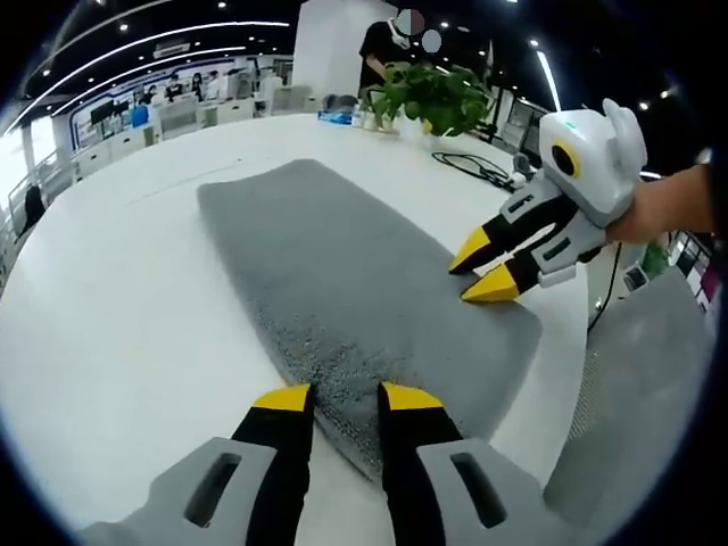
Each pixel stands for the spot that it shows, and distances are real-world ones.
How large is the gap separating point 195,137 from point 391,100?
652 mm

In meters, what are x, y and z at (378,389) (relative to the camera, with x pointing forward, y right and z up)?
(0.118, 0.011, -0.059)

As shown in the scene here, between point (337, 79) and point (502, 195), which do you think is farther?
point (337, 79)

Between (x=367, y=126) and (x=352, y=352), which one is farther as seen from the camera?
(x=367, y=126)

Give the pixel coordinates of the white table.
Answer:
(125, 319)

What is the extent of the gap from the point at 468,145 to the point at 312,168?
97.7cm

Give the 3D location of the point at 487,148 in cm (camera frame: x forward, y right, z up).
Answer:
(104.9, 71.9, 71.0)

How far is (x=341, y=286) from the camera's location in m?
0.176

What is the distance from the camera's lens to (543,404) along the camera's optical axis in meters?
0.129

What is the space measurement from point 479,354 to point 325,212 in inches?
7.71

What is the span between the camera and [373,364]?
136 millimetres

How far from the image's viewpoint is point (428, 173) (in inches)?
17.49

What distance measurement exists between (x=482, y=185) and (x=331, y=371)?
0.522 metres

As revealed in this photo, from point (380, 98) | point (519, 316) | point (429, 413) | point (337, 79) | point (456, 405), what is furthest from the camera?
point (337, 79)

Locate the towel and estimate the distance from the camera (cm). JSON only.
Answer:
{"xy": [341, 284], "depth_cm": 17.7}

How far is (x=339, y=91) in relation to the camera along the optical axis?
7.553 feet

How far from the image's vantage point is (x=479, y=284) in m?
0.180

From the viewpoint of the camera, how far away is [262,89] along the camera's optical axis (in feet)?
7.339

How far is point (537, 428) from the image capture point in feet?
0.379
